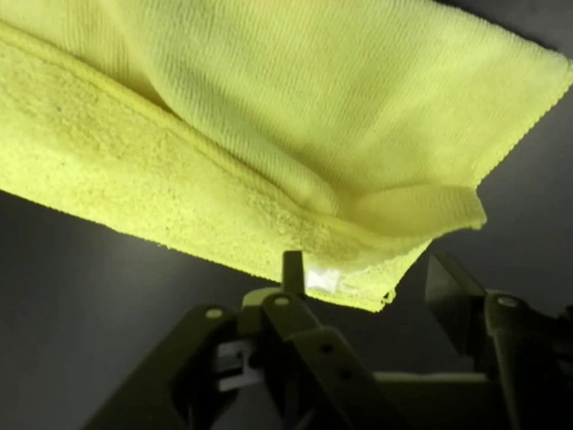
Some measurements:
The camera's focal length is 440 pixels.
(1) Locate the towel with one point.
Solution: 286,102
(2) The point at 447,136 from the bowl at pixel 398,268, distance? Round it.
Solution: No bowl visible.
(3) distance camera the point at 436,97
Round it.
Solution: 18 cm.
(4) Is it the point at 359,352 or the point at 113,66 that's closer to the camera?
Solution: The point at 113,66.
